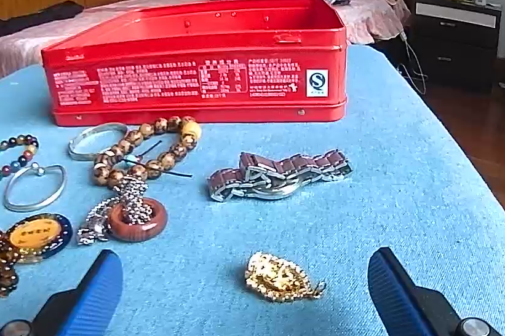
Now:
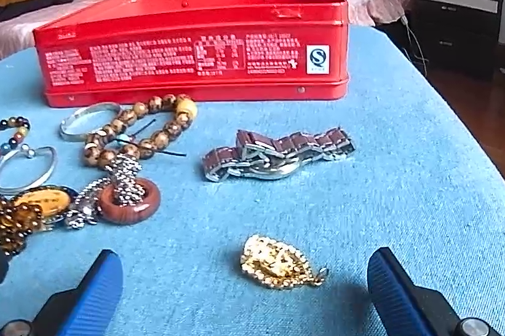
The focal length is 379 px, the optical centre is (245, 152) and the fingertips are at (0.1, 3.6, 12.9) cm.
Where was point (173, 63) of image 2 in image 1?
[178, 86]
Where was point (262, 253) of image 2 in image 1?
[264, 269]
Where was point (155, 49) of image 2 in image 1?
[161, 72]
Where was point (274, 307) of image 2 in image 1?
[276, 318]
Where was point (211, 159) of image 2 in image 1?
[216, 180]
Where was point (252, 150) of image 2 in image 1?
[255, 172]
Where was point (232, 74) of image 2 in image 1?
[235, 97]
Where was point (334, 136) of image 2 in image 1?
[333, 157]
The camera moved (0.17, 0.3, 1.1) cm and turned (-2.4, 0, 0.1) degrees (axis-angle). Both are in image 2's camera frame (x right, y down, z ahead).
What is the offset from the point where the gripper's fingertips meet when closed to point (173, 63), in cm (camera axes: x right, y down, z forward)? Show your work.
Same point in image 1: (178, 86)
Lens distortion: small
Without the rotation = (178, 86) rotated by (2.4, 0, -0.1) degrees = (177, 70)
Disparity in y = 70 - 63 = 7 px, too small to triangulate
Depth ≈ 25.8 cm
Right of the camera ≈ -5.1 cm
Down from the camera ≈ -6.3 cm
Offset = (right, down, depth) - fingertips = (-5.1, -6.3, 25.8) - (0.1, 3.6, 12.9) = (-5.2, -9.9, 12.9) cm
Would the fingertips close on that exact spot? no
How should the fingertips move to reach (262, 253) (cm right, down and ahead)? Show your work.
Same point in image 1: (264, 269)
Lens distortion: small
Without the rotation = (264, 269) rotated by (2.4, 0, -0.1) degrees = (264, 252)
Disparity in x = 264 - 262 = 2 px, too small to triangulate
Depth ≈ 13.1 cm
Right of the camera = (x - centre x) × depth / focal length = (262 - 245) × 13.1 / 379 = 0.6 cm
Down from the camera = (y - centre y) × depth / focal length = (253 - 152) × 13.1 / 379 = 3.5 cm
Offset = (right, down, depth) - fingertips = (0.6, 3.5, 13.1) - (0.1, 3.6, 12.9) = (0.5, -0.1, 0.2) cm
Would the fingertips close on that exact spot? yes
